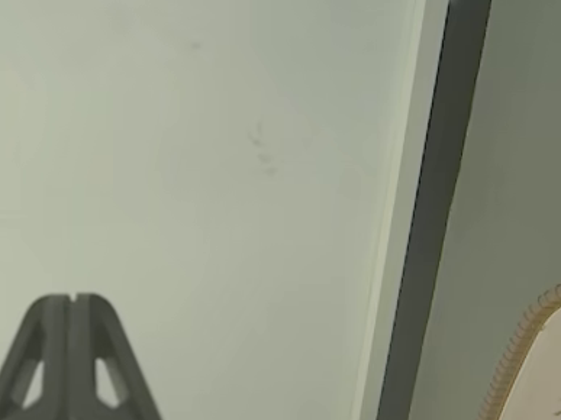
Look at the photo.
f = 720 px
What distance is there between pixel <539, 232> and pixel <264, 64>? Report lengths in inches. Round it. Around 11in.
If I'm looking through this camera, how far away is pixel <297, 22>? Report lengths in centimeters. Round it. Around 67cm.
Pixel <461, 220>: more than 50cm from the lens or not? Yes.
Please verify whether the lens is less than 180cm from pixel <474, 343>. Yes.
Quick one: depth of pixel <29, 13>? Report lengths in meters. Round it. Around 0.59m.
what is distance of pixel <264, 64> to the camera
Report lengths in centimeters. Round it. Around 67cm.
